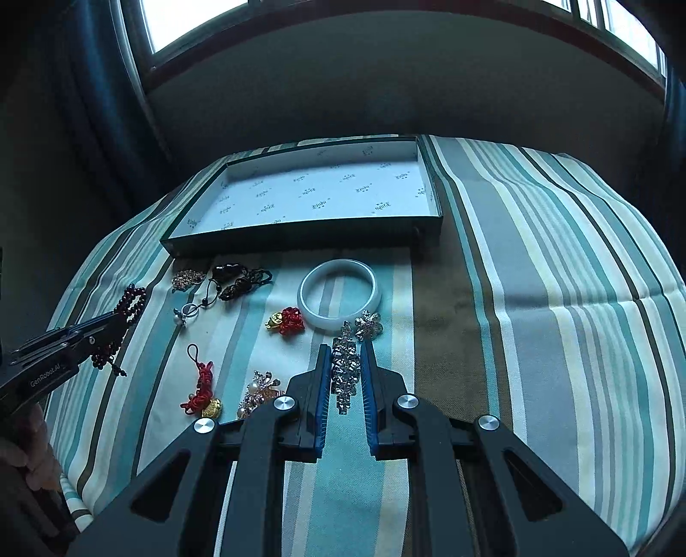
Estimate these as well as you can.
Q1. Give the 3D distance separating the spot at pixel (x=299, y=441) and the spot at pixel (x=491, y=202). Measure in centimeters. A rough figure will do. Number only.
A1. 32

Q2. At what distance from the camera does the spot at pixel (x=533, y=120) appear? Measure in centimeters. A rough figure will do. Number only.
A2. 52

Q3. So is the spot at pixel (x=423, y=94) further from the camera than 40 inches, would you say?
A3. No

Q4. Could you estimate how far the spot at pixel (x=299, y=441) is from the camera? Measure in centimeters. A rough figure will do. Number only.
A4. 6

